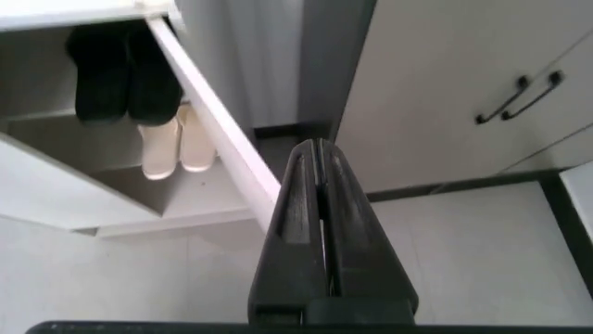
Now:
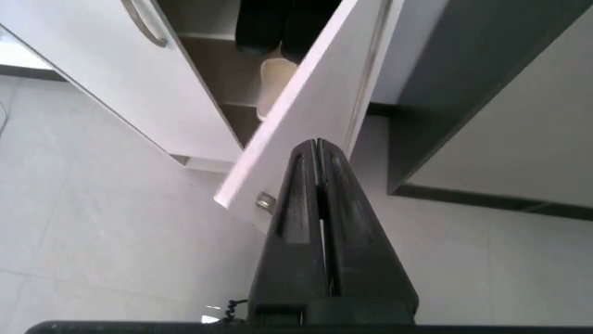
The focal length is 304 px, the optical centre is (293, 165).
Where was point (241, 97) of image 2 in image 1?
[126, 159]
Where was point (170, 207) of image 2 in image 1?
[87, 285]
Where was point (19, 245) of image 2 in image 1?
out of view
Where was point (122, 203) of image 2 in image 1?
[28, 297]
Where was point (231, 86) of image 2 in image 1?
[110, 151]
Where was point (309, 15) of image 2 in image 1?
[151, 76]
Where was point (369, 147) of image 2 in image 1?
[283, 169]
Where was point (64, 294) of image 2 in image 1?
out of view
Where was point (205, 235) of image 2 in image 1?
[134, 303]
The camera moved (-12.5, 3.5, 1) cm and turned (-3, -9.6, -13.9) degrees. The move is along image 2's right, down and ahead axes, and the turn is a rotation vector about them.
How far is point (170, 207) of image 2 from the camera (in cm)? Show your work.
Same point in image 1: (87, 285)
Lens distortion: small
Corrected for the turn = (87, 285) rotated by (3, 9.6, 13.9) degrees = (138, 216)
Disparity in x = 138 - 170 = -32 px
Pixels from centre = 138 - 293 = -155 px
Depth = (focal length * move right - pixels from centre * move ahead) / disparity = (304 * (-12.5) - (-155) * 1) / (-32) = (-3800 - (-155)) / (-32) = -3645 / (-32) = 113.9 cm
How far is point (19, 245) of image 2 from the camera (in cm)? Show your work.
Same point in image 1: out of view, so can't triangulate
Depth ~ 112.4 cm
